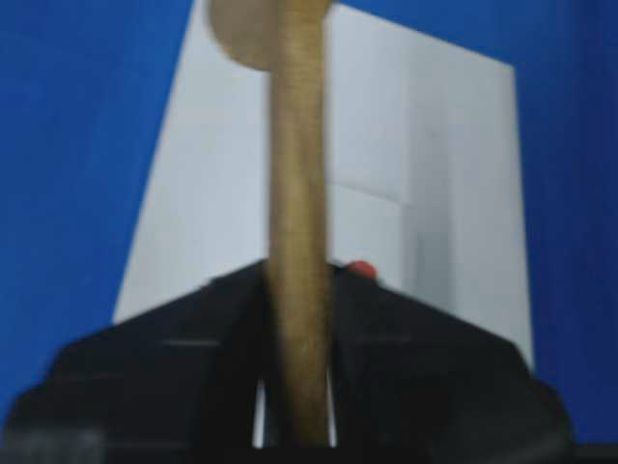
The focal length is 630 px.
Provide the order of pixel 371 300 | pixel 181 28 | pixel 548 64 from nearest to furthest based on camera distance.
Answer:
pixel 371 300
pixel 181 28
pixel 548 64

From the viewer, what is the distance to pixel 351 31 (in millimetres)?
389

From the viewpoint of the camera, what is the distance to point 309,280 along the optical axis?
123mm

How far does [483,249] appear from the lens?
353 mm

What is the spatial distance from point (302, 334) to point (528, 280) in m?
0.269

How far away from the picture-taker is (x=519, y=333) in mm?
338

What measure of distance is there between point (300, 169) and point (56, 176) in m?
0.206

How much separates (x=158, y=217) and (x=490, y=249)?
0.183m

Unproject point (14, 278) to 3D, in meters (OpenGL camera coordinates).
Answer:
(-0.126, -0.016, -0.273)

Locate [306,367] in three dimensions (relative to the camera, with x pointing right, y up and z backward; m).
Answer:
(0.000, -0.024, -0.119)

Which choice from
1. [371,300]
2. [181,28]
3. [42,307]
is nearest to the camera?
[371,300]

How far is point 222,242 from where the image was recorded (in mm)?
307

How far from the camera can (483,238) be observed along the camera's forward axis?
1.169ft

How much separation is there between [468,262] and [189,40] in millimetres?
198

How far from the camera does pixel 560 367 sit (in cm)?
34.1

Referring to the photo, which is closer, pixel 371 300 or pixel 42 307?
pixel 371 300

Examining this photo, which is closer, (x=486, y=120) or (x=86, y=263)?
(x=86, y=263)

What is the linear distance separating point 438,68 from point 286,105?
0.293 meters

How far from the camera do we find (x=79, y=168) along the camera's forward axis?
11.87 inches

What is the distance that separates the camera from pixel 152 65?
0.336 m

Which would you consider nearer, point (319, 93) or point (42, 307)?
point (319, 93)

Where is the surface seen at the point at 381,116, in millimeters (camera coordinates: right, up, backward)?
(45, 73, -368)

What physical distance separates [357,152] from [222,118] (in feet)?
0.254
